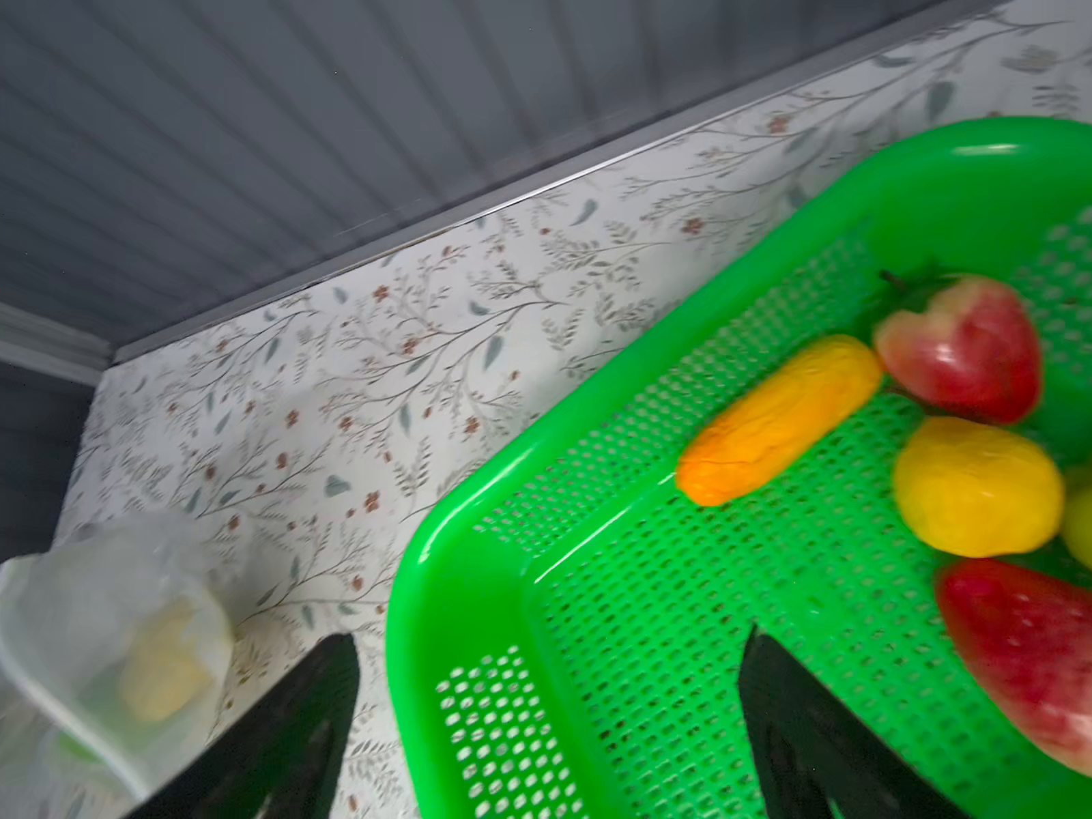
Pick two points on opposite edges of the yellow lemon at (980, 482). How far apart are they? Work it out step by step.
True size ≈ 5.4 cm
Opposite edges: (964, 556), (993, 426)
Apparent size = √((993 - 964)² + (556 - 426)²) = 133 px
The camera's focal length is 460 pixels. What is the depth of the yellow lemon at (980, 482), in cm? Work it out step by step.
Depth = focal length · true size / apparent size = 460 · 5.4 / 133 = 18.7 cm
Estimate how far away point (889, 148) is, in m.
0.205
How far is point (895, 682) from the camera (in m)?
0.223
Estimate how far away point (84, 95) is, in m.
0.358
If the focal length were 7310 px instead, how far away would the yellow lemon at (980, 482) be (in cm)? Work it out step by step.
Depth = focal length · true size / apparent size = 7310 · 5.4 / 133 = 296.8 cm
